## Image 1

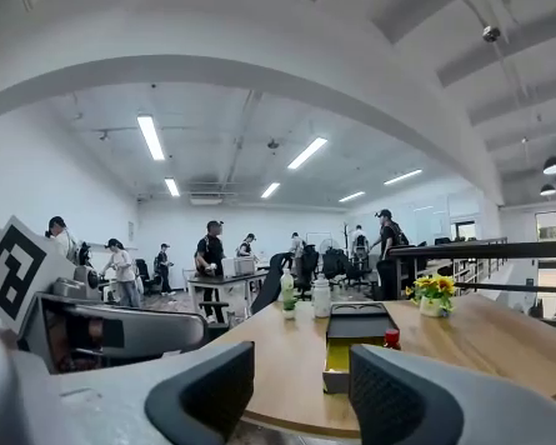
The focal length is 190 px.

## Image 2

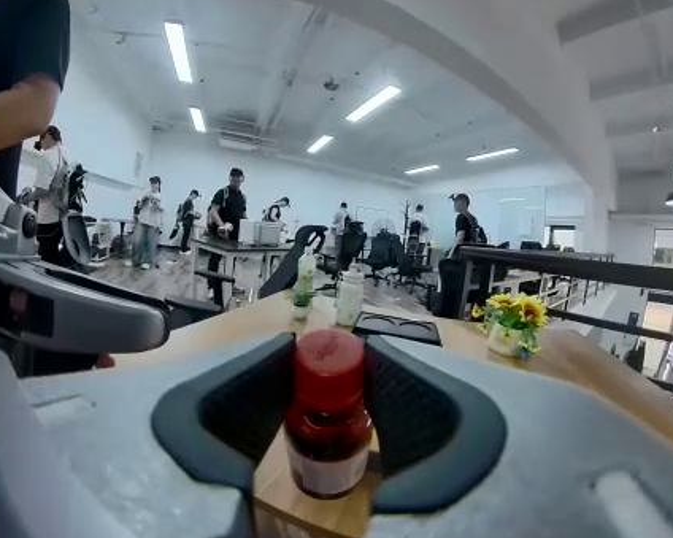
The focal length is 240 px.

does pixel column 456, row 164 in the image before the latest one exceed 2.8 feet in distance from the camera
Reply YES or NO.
YES
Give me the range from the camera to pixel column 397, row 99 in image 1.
4.9 feet
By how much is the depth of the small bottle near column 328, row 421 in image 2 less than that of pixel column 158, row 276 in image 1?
16.1 feet
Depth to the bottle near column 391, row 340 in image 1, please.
1.0 feet
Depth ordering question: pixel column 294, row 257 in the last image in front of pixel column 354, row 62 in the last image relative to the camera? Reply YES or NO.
YES
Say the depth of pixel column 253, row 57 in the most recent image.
8.2 feet
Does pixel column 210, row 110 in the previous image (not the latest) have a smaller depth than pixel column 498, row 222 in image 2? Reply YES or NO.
YES
